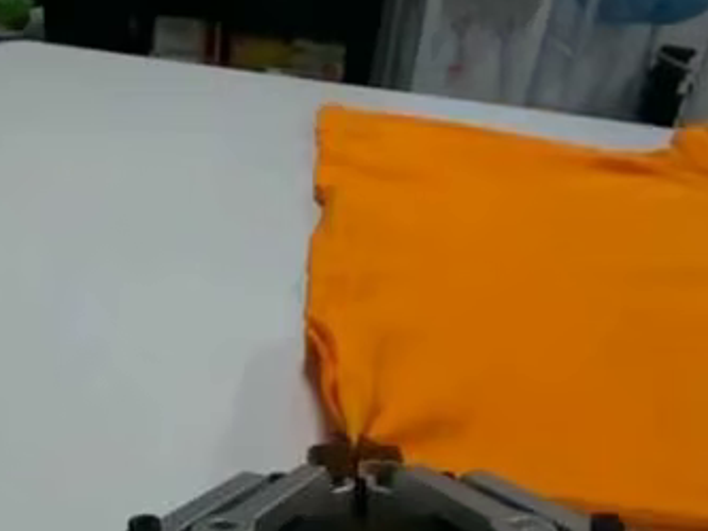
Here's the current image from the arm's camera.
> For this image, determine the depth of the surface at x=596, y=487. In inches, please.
Looks like 10.2 in.
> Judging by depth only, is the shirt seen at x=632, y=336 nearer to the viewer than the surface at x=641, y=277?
Yes.
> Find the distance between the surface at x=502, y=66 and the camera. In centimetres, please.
That's 174.2 cm.
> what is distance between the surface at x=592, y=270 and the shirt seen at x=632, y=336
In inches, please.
Roughly 2.5 in in a straight line.
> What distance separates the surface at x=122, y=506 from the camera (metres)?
It's roughly 0.220 m from the lens.
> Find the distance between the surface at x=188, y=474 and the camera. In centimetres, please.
Looks like 23.6 cm.
